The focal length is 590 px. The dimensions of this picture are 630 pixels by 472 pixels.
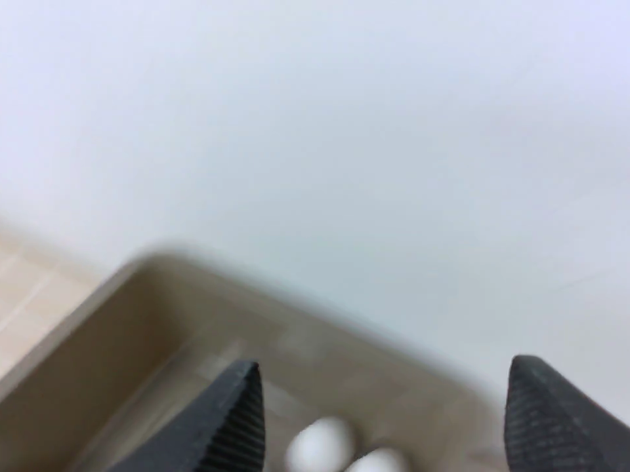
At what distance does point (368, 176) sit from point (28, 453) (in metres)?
0.310

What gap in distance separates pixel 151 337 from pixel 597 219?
1.195 ft

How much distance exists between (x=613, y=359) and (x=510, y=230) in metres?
0.105

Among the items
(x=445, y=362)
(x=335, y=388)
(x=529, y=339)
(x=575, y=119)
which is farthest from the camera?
(x=335, y=388)

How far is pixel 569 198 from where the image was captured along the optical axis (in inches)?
10.76

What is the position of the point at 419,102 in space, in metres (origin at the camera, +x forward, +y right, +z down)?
(0.281, 0.050, -0.064)

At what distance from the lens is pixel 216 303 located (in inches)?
18.68

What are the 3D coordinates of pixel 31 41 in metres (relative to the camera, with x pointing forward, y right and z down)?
(0.408, -0.183, -0.126)

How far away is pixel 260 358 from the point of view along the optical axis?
484 mm

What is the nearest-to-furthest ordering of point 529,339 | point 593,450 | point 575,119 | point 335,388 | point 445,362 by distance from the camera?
point 593,450, point 575,119, point 529,339, point 445,362, point 335,388

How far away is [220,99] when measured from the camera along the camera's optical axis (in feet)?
1.154

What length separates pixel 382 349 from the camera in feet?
1.344

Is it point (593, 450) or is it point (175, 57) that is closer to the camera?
point (593, 450)

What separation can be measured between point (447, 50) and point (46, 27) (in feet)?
0.867

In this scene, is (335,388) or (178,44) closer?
(178,44)

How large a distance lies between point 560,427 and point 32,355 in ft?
1.352

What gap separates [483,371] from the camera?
400 mm

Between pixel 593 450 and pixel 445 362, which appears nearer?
pixel 593 450

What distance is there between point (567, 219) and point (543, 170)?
0.030 m

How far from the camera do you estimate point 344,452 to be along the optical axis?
43.3 cm

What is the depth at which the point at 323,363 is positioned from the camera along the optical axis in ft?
1.457

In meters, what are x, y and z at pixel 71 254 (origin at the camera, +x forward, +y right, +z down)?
(0.601, -0.235, 0.018)

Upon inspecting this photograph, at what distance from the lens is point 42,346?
0.429 meters
